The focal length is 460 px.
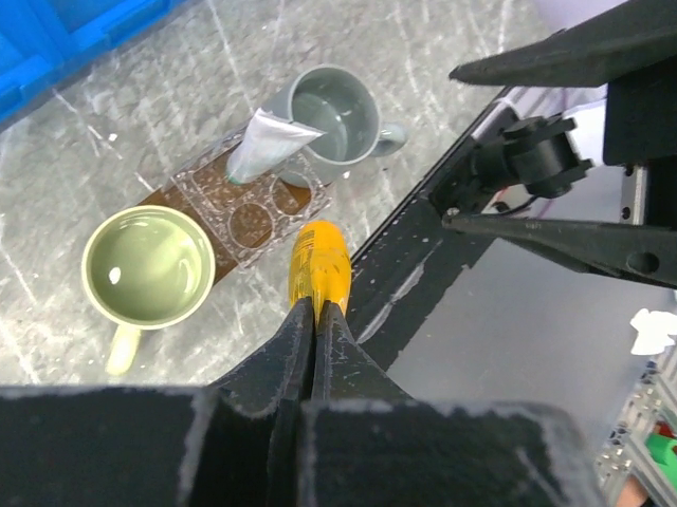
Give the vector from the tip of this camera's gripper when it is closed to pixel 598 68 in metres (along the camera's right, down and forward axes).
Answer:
(0.110, -0.093, 0.032)

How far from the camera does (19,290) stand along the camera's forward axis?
1.285ft

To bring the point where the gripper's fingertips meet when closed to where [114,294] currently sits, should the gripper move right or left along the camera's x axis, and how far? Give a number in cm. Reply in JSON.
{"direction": "left", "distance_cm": 18.2}

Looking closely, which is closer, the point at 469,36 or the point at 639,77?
the point at 639,77

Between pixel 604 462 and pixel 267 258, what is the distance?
62.2 centimetres

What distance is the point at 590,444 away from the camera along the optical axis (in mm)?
688

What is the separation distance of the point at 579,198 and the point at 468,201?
23.0 centimetres

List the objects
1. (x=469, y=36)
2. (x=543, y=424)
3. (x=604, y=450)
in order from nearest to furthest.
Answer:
(x=543, y=424) → (x=469, y=36) → (x=604, y=450)

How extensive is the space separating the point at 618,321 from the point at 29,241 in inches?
31.61

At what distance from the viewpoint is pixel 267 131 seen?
1.034 ft

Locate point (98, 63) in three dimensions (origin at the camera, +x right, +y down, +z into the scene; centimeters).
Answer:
(-22.5, -17.8, 42.7)

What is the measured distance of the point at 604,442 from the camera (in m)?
0.70

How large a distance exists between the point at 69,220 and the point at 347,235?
28.0 cm

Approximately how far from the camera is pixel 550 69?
0.603ft

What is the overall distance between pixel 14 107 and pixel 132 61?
0.12 metres

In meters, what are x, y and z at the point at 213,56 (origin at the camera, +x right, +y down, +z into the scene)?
(-0.130, -0.205, 0.474)

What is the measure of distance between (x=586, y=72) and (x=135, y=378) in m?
0.42

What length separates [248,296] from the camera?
0.48m

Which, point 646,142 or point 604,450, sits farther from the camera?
point 604,450

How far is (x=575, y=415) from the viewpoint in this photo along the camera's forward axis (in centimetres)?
67.6

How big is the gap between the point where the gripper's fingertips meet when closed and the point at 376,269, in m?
0.39

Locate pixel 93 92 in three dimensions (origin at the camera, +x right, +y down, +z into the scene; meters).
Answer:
(-0.228, -0.150, 0.424)

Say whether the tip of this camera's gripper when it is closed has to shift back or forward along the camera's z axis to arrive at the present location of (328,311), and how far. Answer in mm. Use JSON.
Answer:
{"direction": "back", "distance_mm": 20}

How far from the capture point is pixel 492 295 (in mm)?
613

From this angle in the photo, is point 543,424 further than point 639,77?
No

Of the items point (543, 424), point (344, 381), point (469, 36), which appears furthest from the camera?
point (469, 36)

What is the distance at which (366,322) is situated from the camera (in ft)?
1.74
